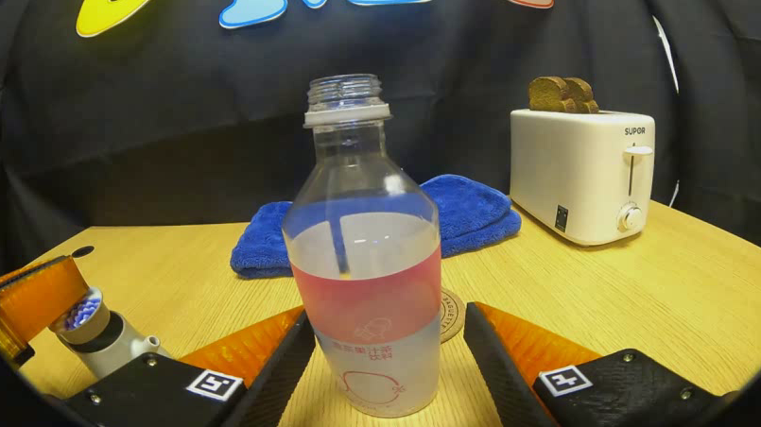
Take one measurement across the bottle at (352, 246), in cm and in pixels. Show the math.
Real span ~ 5.2 cm
Opposite edges: (287, 252), (439, 240)
Span in pixels = sqrt((439 - 287)**2 + (252 - 240)**2) = 152 px
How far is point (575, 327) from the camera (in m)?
0.17
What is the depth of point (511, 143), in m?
0.44
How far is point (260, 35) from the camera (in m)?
0.39
